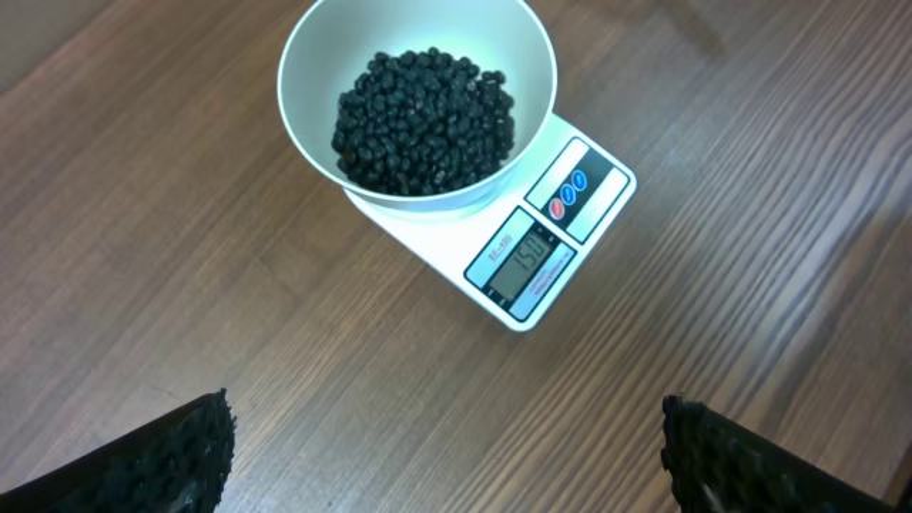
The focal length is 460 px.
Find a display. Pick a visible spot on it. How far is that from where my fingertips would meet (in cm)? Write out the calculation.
Where the fingertips would meet: pixel (453, 421), depth: about 9.5 cm
Display: pixel (533, 250), depth: about 33.4 cm
Forward = object depth - fingertip depth = 33.4 - 9.5 = 23.9 cm
Right of the fingertips: about 5.5 cm
Down from the fingertips: about -3.9 cm
Distance = sqrt(forward^2 + right^2 + down^2) = sqrt(23.9^2 + 5.5^2 + (-3.9)^2) = 24.8 cm
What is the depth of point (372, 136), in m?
0.321
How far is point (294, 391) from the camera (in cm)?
32.9
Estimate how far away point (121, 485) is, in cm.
6.6
